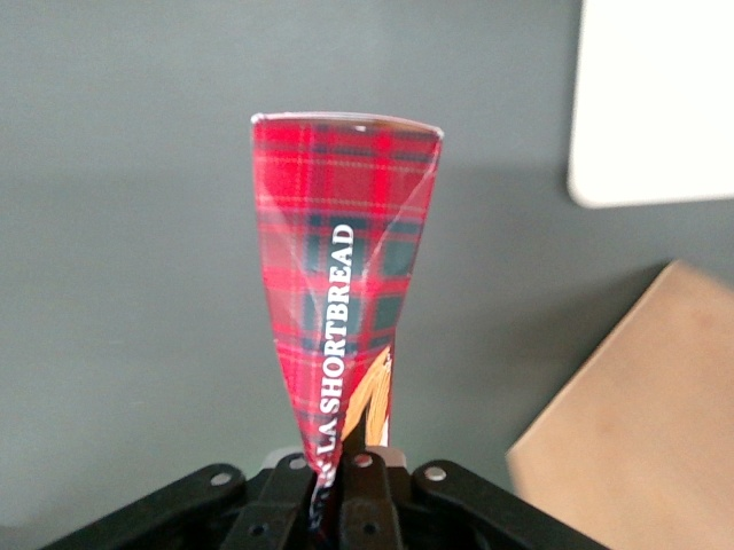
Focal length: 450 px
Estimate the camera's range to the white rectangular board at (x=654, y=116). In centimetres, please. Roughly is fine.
46cm
